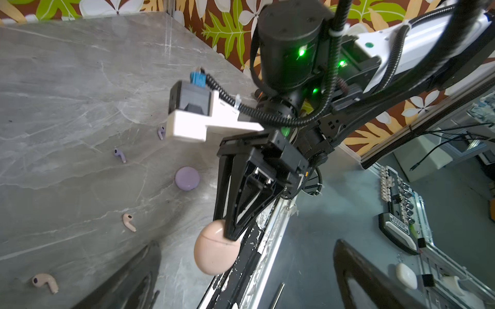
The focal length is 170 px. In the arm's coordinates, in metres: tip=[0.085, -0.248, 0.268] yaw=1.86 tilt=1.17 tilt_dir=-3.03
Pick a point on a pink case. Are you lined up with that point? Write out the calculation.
Pink case: pixel (214, 251)
Spot straight below the gripper: (205, 271)
Gap right in the image ≈ 0.005 m
Gap up in the image ≈ 0.014 m
Image right, in the arm's axes = (cos(yaw), sin(yaw)) = (cos(1.86), sin(1.86)) = (-0.285, 0.958)
Image up, in the arm's axes = (-sin(yaw), cos(yaw)) = (-0.958, -0.285)
Move = gap right · image right + gap up · image up = 0.005 · (-0.285, 0.958) + 0.014 · (-0.958, -0.285) = (-0.015, 0.001) m
Goal = tip + move = (0.085, -0.248) + (-0.015, 0.001) = (0.070, -0.247) m
Length of the move = √((-0.015)² + 0.001²) = 0.015 m
Lined up (within 0.02 m)? 0.015 < 0.02, so yes
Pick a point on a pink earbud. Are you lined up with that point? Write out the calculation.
Pink earbud: pixel (127, 223)
Spot straight below the gripper: (205, 271)
Gap right in the image ≈ -0.108 m
Gap up in the image ≈ 0.076 m
Image right, in the arm's axes = (cos(yaw), sin(yaw)) = (cos(1.86), sin(1.86)) = (-0.285, 0.958)
Image up, in the arm's axes = (-sin(yaw), cos(yaw)) = (-0.958, -0.285)
Move = gap right · image right + gap up · image up = -0.108 · (-0.285, 0.958) + 0.076 · (-0.958, -0.285) = (-0.042, -0.125) m
Goal = tip + move = (0.085, -0.248) + (-0.042, -0.125) = (0.043, -0.373) m
Length of the move = √((-0.042)² + (-0.125)²) = 0.132 m
Lined up (within 0.02 m)? 0.132 ≥ 0.02, so no
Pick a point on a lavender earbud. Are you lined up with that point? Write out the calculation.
Lavender earbud: pixel (120, 154)
Spot straight below the gripper: (205, 271)
Gap right in the image ≈ -0.164 m
Gap up in the image ≈ 0.195 m
Image right, in the arm's axes = (cos(yaw), sin(yaw)) = (cos(1.86), sin(1.86)) = (-0.285, 0.958)
Image up, in the arm's axes = (-sin(yaw), cos(yaw)) = (-0.958, -0.285)
Move = gap right · image right + gap up · image up = -0.164 · (-0.285, 0.958) + 0.195 · (-0.958, -0.285) = (-0.140, -0.213) m
Goal = tip + move = (0.085, -0.248) + (-0.140, -0.213) = (-0.055, -0.461) m
Length of the move = √((-0.140)² + (-0.213)²) = 0.255 m
Lined up (within 0.02 m)? 0.255 ≥ 0.02, so no
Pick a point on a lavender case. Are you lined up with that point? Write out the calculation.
Lavender case: pixel (187, 178)
Spot straight below the gripper: (205, 271)
Gap right in the image ≈ -0.028 m
Gap up in the image ≈ 0.166 m
Image right, in the arm's axes = (cos(yaw), sin(yaw)) = (cos(1.86), sin(1.86)) = (-0.285, 0.958)
Image up, in the arm's axes = (-sin(yaw), cos(yaw)) = (-0.958, -0.285)
Move = gap right · image right + gap up · image up = -0.028 · (-0.285, 0.958) + 0.166 · (-0.958, -0.285) = (-0.151, -0.074) m
Goal = tip + move = (0.085, -0.248) + (-0.151, -0.074) = (-0.066, -0.322) m
Length of the move = √((-0.151)² + (-0.074)²) = 0.168 m
Lined up (within 0.02 m)? 0.168 ≥ 0.02, so no
